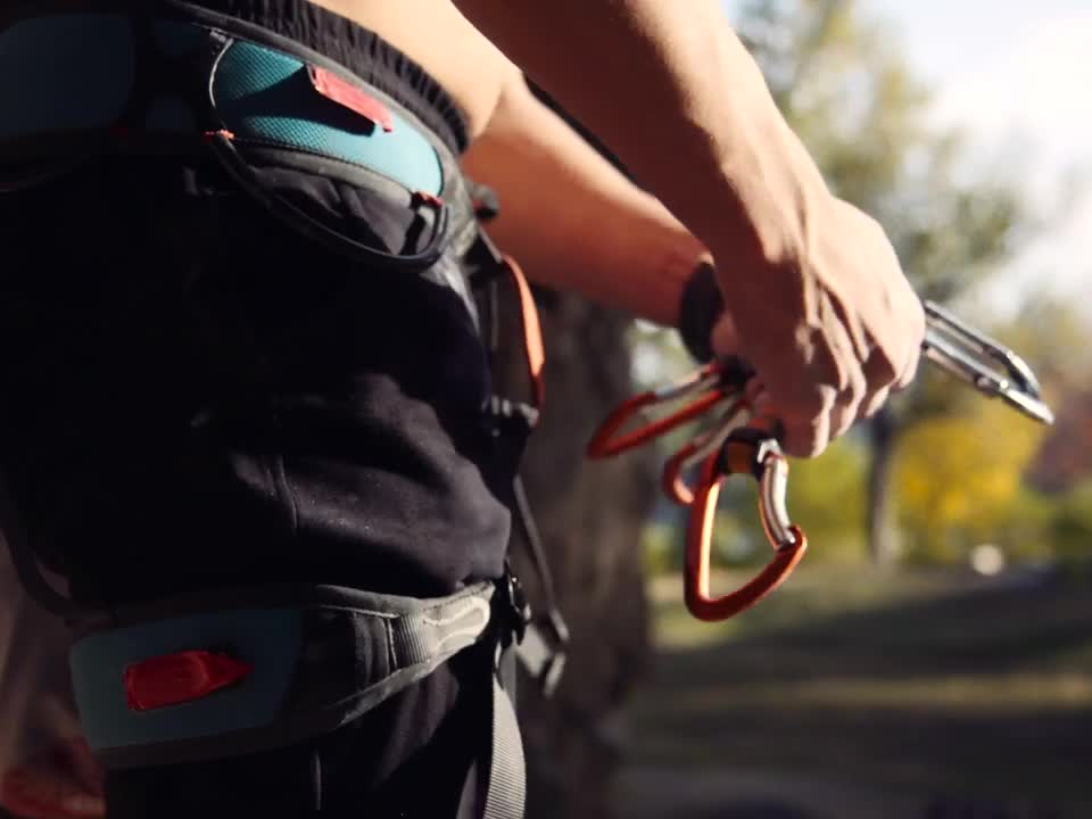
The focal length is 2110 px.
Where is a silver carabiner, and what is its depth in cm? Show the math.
Pixel: (982, 363)
Endpoints: (925, 316), (1056, 419)
Size in pixels = sqrt((1056 - 925)**2 + (419 - 316)**2) = 167 px
Actual size ~ 8.6 cm
Depth = focal length * actual size / size in pixels = 2110 * 8.6 / 167 = 108.7 cm
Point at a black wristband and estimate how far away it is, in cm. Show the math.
Pixel: (701, 312)
Endpoints: (697, 362), (703, 263)
Size in pixels = sqrt((703 - 697)**2 + (362 - 263)**2) = 99 px
Actual size ~ 5.4 cm
Depth = focal length * actual size / size in pixels = 2110 * 5.4 / 99 = 115.1 cm
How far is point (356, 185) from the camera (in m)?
0.95
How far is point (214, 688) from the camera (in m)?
0.93
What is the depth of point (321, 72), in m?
0.95
